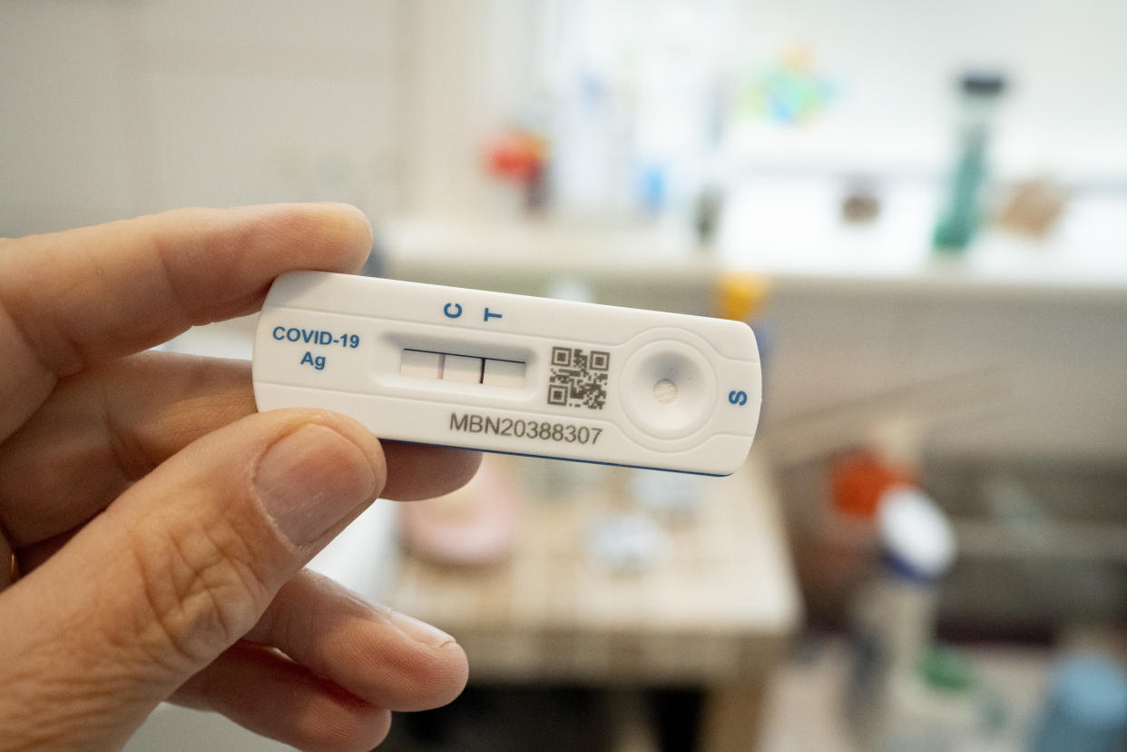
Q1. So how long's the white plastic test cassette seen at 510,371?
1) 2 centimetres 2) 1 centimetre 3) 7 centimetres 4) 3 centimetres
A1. 3

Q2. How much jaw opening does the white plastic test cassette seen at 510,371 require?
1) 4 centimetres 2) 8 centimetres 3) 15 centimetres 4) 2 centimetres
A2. 4

